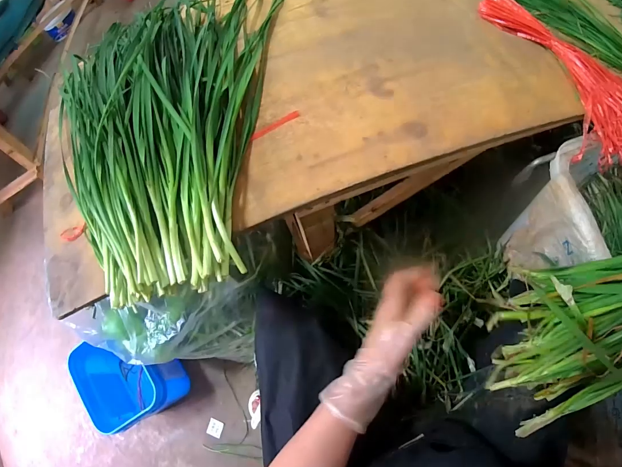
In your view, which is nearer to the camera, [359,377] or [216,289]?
[359,377]

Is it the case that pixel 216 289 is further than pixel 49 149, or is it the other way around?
pixel 216 289

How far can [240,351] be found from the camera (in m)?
0.694

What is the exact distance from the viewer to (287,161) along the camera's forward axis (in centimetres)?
36.7

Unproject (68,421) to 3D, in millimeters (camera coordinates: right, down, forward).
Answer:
(-817, 585, 829)

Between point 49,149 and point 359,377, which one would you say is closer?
point 359,377

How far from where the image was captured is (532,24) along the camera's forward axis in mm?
405

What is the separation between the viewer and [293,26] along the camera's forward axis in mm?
438

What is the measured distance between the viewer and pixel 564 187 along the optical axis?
0.384m

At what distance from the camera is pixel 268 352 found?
19.16 inches

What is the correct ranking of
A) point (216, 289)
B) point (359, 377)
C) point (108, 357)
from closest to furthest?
point (359, 377) → point (216, 289) → point (108, 357)

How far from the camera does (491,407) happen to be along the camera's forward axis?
0.398 meters

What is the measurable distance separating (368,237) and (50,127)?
23.94 inches

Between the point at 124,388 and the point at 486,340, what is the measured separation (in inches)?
36.36

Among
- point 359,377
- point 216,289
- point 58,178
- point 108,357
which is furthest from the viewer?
point 108,357

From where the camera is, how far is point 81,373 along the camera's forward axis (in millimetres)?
696

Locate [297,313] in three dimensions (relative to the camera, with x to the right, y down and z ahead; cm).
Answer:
(-2.1, 12.1, 52.7)

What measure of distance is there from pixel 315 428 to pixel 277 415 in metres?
0.146

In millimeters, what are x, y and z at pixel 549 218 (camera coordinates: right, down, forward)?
(351, -28, 436)

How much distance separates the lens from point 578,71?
15.19 inches

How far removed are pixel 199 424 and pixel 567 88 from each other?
109.6cm

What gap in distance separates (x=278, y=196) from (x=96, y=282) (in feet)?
0.747

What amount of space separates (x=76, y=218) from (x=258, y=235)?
1.171 ft
